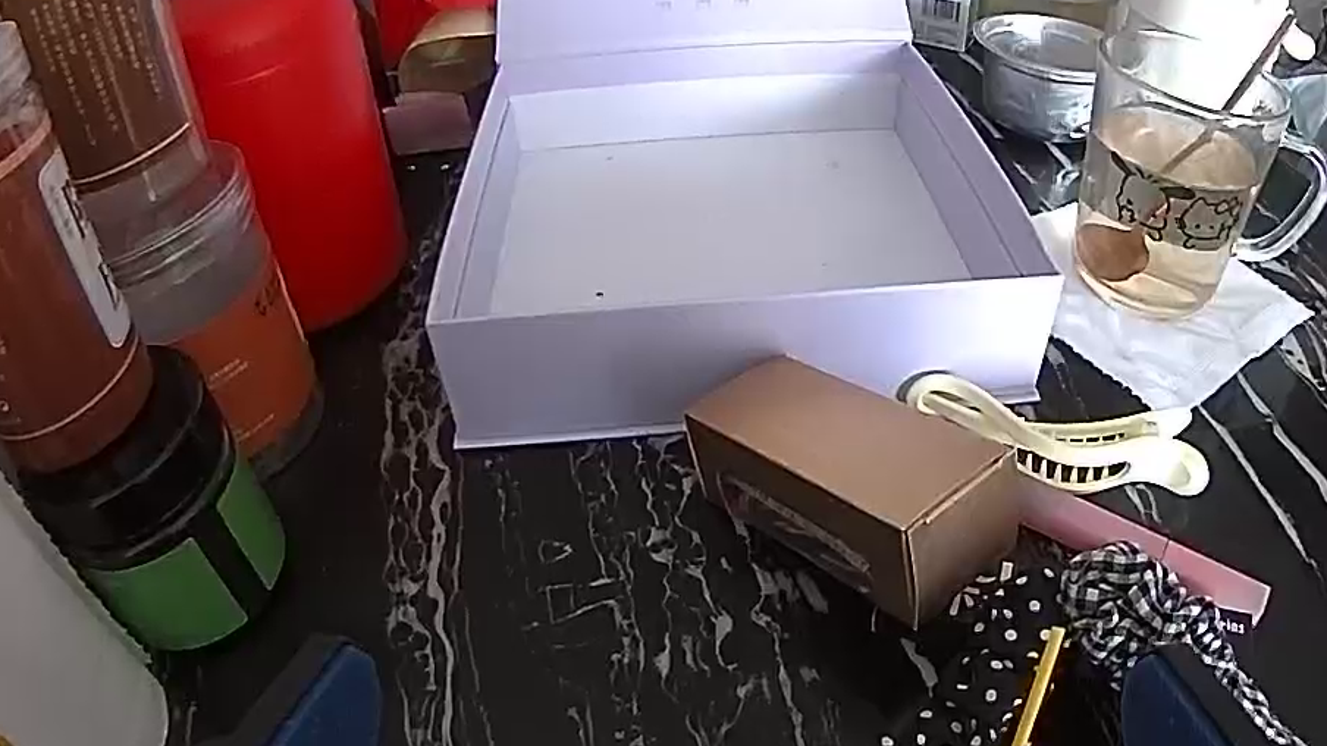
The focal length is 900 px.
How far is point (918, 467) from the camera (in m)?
0.237
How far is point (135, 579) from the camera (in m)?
0.223
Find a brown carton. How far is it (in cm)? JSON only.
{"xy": [888, 498], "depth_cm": 22.9}
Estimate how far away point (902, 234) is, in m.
0.418
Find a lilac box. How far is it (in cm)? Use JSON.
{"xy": [717, 166], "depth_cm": 46.3}
